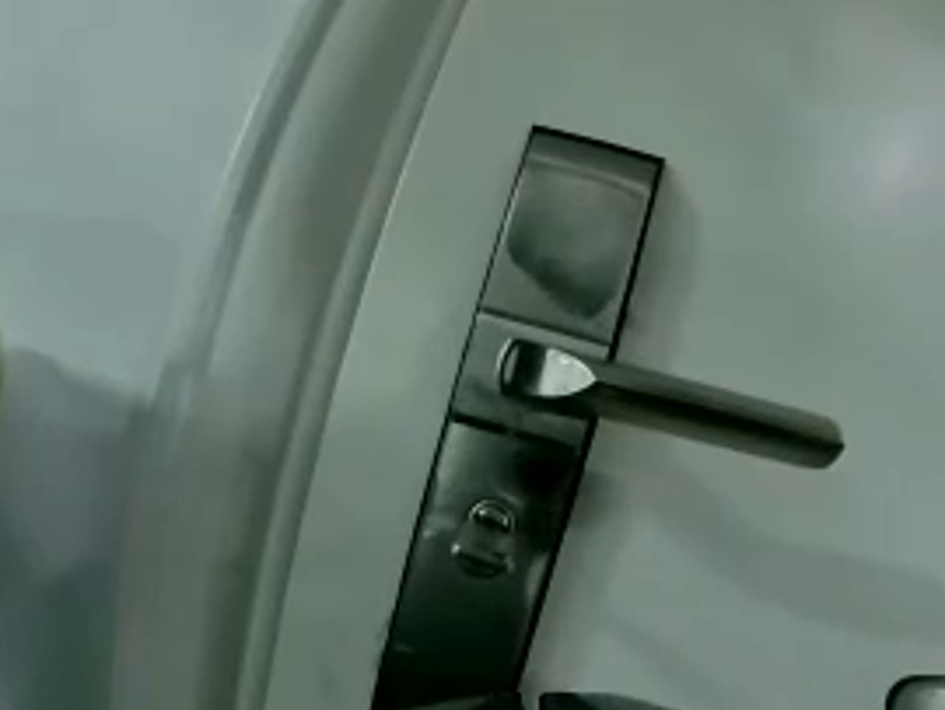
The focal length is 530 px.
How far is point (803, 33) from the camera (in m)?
0.237
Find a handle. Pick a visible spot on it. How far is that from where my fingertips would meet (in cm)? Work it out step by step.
Where the fingertips would meet: pixel (550, 680), depth ≈ 11.0 cm
Handle: pixel (544, 375), depth ≈ 18.4 cm
Forward = object depth − fingertip depth = 18.4 − 11.0 = 7.4 cm
Right of the fingertips ≈ 0.2 cm
Down from the fingertips ≈ -7.5 cm
Straight-line distance = √(forward² + right² + down²) = √(7.4² + 0.2² + (-7.5)²) = 10.5 cm
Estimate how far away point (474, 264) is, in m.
0.246
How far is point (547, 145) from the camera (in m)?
0.242
